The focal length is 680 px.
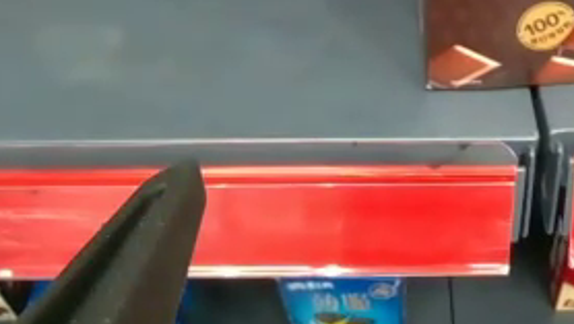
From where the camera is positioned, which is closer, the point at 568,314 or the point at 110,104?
the point at 110,104

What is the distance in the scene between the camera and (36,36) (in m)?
0.28

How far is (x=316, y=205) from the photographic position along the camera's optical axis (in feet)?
0.71

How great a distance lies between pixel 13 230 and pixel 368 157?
0.12 m

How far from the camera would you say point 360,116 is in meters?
0.22

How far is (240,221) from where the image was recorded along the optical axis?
0.23m

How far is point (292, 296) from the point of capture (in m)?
0.50

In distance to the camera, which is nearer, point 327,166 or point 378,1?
point 327,166

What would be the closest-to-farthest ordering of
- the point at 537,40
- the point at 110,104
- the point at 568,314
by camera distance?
1. the point at 537,40
2. the point at 110,104
3. the point at 568,314

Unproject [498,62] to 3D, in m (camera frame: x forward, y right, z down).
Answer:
(0.210, 0.068, -0.032)

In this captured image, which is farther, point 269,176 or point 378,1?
point 378,1

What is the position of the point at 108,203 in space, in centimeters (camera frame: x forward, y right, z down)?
(22.9, -5.5, 1.4)

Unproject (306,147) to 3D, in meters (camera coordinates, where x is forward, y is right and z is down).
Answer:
(0.219, 0.007, -0.004)

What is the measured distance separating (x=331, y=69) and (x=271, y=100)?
2.4 centimetres

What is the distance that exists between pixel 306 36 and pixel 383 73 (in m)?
0.04

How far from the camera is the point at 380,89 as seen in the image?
230 millimetres

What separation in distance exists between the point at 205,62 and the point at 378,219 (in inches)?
3.47

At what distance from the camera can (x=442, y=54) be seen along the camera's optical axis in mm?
212

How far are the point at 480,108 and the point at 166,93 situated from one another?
10.8 centimetres

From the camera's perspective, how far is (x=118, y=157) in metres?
0.23

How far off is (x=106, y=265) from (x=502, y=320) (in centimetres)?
51.1

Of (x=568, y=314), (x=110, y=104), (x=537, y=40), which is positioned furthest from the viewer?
(x=568, y=314)

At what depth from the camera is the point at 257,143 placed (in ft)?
0.73
